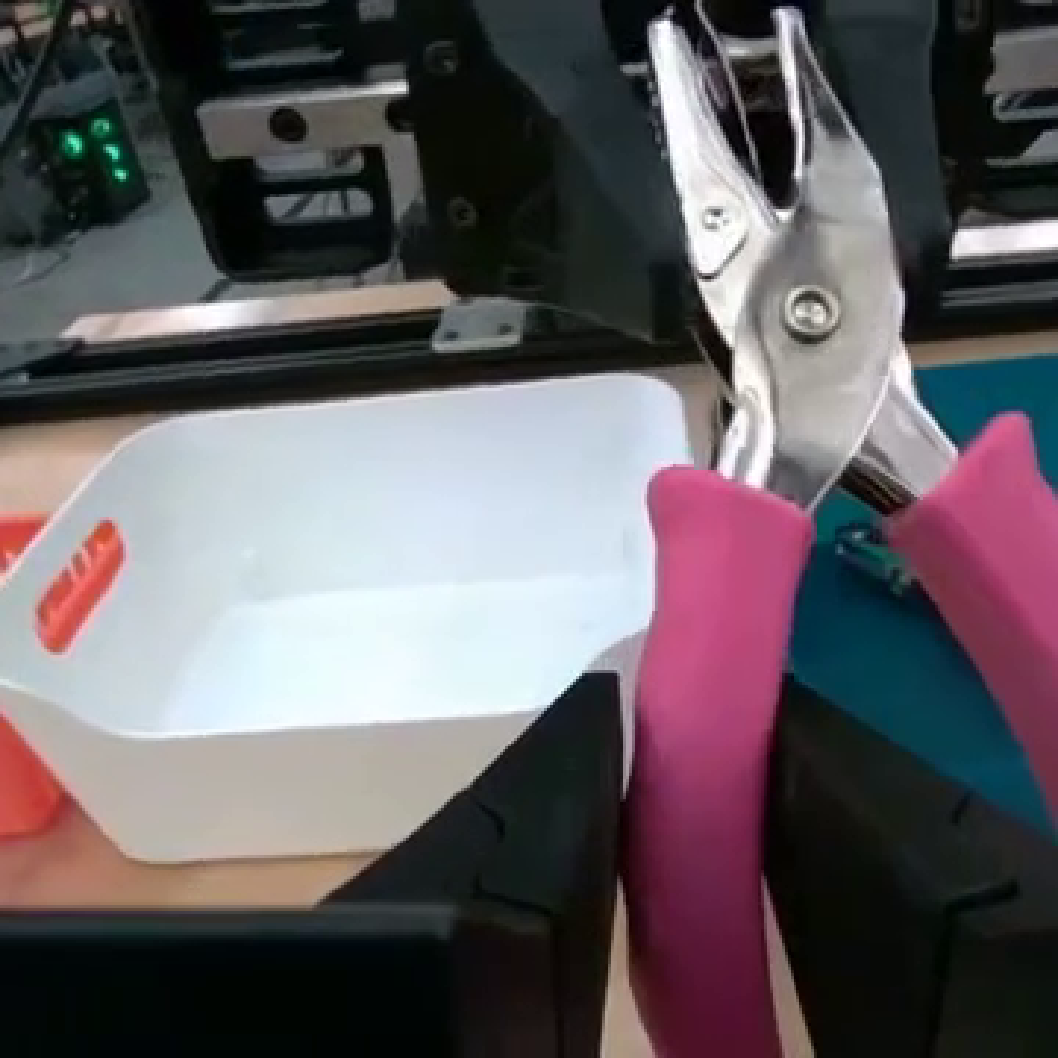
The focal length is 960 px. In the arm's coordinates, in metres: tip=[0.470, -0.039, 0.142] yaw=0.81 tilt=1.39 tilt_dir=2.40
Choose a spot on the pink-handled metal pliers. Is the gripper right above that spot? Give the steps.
Pink-handled metal pliers: at (794, 263)
Spot straight below the gripper: (677, 704)
Offset right in the image: about 0.017 m
Offset up in the image: about 0.017 m
Image right, in the arm's axes = (cos(yaw), sin(yaw)) = (cos(0.81), sin(0.81)) = (0.689, 0.724)
Image up, in the arm's axes = (-sin(yaw), cos(yaw)) = (-0.724, 0.689)
Move = offset right * image right + offset up * image up = 0.017 * (0.689, 0.724) + 0.017 * (-0.724, 0.689) = (-0.001, 0.024) m
New position = tip + move = (0.470, -0.039) + (-0.001, 0.024) = (0.469, -0.015) m
Distance to move = sqrt((-0.001)^2 + 0.024^2) = 0.024 m
Lined up (within 0.02 m)? 0.024 >= 0.02, so no
